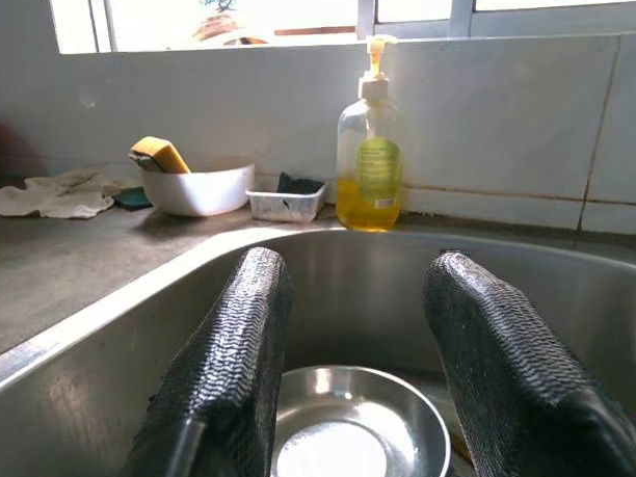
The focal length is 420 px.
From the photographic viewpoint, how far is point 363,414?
402 mm

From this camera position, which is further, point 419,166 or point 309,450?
point 419,166

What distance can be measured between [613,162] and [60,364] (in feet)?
1.59

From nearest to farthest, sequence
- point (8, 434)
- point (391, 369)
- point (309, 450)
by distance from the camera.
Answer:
point (8, 434) < point (309, 450) < point (391, 369)

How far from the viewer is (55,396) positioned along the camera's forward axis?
0.23m

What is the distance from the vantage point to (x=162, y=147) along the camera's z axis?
1.420 feet

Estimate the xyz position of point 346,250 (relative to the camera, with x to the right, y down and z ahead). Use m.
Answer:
(0.030, 0.013, 0.444)

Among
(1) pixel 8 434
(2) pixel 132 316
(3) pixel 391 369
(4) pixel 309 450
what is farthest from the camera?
(3) pixel 391 369

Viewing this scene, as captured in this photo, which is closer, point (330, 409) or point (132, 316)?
point (132, 316)

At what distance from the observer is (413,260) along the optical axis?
439 millimetres

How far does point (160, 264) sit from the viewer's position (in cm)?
35.3

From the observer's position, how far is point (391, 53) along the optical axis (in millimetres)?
442

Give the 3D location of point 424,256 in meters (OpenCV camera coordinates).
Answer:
(0.110, 0.018, 0.436)

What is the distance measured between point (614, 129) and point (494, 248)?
16.0 centimetres

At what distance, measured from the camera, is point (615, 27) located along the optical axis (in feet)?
1.35

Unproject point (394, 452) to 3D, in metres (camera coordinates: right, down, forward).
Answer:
(0.066, 0.185, 0.365)

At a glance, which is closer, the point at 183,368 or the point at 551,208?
the point at 183,368

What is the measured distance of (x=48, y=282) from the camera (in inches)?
12.80

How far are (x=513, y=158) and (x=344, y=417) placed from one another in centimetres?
31.1

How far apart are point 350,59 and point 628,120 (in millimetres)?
278

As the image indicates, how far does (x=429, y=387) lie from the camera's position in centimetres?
45.5

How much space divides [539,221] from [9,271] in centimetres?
50.0

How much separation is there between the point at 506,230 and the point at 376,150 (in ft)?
0.53
